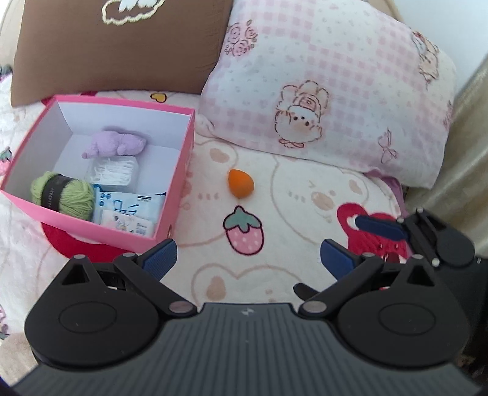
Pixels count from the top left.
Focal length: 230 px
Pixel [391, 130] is 0.106 m above the bed.
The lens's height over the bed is 0.339 m.
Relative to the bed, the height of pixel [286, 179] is 0.000 m.
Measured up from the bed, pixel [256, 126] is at 0.048 m.
